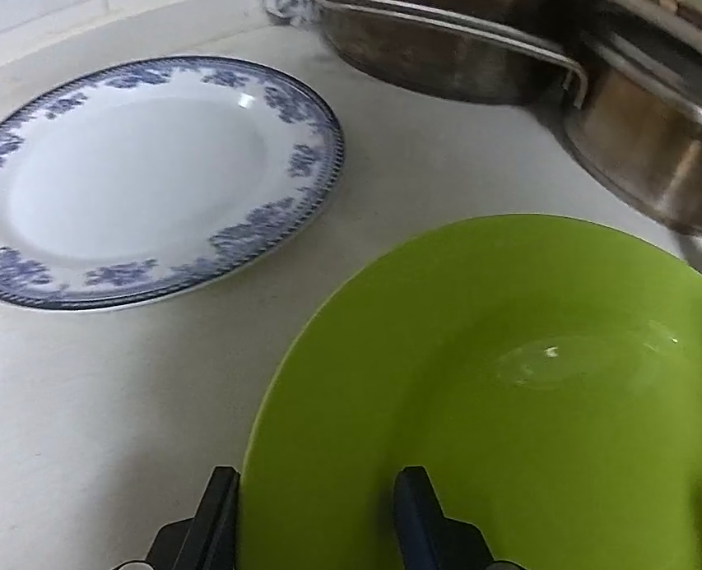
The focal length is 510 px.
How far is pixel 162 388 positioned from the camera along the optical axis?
16.6 cm

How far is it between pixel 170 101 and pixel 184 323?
0.176 m

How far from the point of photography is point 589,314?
16.1 cm

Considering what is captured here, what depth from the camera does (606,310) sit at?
16.2 cm

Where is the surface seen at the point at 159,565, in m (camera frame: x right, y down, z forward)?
(-0.034, 0.050, 0.075)

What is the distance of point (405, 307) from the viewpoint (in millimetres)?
144

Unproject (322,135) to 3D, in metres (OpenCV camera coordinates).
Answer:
(-0.014, -0.079, 0.256)

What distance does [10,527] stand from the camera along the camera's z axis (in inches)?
4.86

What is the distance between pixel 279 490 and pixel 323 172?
16.3 cm

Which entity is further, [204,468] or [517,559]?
[204,468]

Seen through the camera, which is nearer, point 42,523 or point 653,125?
point 42,523

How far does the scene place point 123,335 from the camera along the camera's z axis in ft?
0.585

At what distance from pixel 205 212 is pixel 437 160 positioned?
5.14 inches

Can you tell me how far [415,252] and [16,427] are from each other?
15.1 centimetres

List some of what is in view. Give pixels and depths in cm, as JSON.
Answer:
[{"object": "green plate", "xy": [555, 361], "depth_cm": 15.3}]

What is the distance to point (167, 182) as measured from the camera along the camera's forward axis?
23.9 cm

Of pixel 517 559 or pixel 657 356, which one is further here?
pixel 657 356

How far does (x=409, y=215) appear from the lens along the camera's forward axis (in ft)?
0.791
